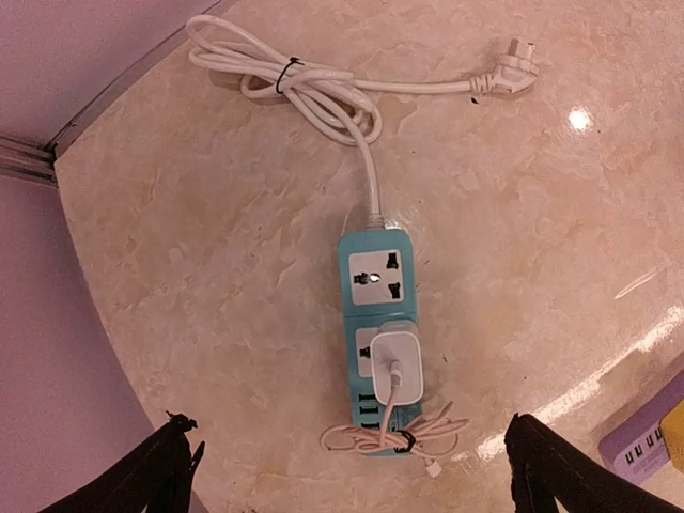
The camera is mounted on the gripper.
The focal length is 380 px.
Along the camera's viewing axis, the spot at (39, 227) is 33.9 cm out.
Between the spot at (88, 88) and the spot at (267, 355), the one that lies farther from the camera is the spot at (88, 88).
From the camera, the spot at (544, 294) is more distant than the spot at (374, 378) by 5.1 cm.
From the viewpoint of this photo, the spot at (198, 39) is 25.9 cm away.
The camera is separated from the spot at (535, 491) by 7.7 cm.
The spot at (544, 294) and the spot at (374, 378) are 14.7 cm apart.
